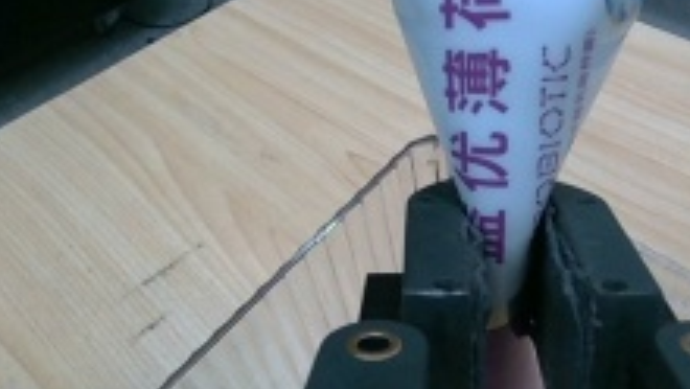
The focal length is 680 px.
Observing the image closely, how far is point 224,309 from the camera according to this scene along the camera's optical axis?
28.3cm

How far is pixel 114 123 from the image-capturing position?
37.7 centimetres

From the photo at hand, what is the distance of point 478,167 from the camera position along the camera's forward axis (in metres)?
0.085

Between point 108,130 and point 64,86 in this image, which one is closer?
point 108,130

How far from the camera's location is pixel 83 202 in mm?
339

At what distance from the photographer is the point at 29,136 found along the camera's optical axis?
0.379m

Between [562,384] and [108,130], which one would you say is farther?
[108,130]

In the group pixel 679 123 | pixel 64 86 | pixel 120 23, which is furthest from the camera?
pixel 120 23

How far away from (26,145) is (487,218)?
338 millimetres

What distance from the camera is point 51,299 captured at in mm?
301

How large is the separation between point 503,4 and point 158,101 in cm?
33.4

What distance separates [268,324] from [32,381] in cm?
16.4

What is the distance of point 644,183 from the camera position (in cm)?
29.3

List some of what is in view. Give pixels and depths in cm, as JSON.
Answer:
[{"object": "white tube", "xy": [515, 20], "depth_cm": 7.4}]

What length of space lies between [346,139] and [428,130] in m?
0.041

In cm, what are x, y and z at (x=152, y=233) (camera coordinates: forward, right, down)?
(31.8, -8.4, 1.7)

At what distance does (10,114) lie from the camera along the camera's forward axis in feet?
4.989

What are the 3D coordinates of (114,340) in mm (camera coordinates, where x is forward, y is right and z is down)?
(282, -89, 57)
